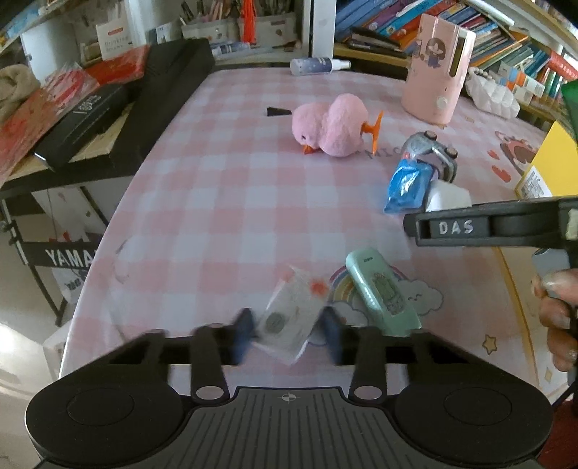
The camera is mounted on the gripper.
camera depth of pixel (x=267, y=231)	0.216 m.
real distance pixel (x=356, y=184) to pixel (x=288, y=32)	0.552 m.
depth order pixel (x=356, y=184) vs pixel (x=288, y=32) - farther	Pixel (x=288, y=32).
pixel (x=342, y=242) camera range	0.210 m.
